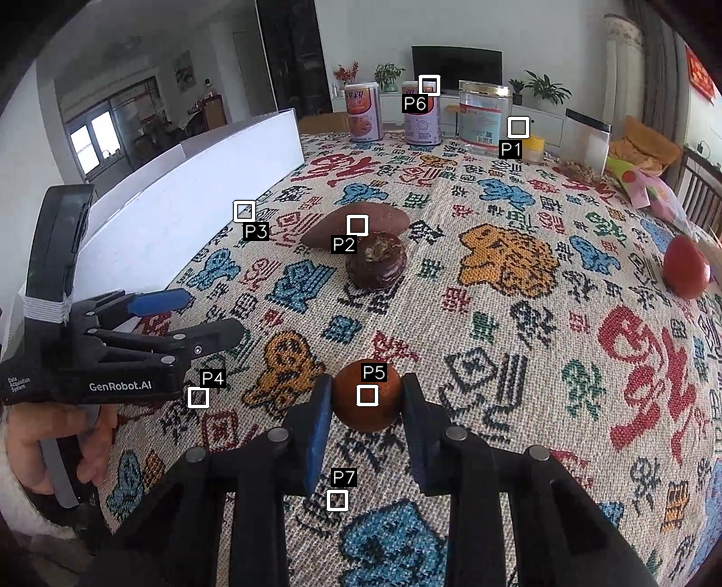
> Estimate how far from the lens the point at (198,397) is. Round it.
15 centimeters
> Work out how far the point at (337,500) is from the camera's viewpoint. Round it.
11 centimeters
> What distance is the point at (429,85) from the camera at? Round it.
33 centimeters
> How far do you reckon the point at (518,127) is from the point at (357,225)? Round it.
271 centimeters
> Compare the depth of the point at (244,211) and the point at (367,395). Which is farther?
the point at (244,211)
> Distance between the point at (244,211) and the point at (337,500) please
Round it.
34 centimeters
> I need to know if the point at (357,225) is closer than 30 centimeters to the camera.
yes
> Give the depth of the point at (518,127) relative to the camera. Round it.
185 centimeters
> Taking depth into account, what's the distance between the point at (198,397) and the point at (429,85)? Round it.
50 centimeters
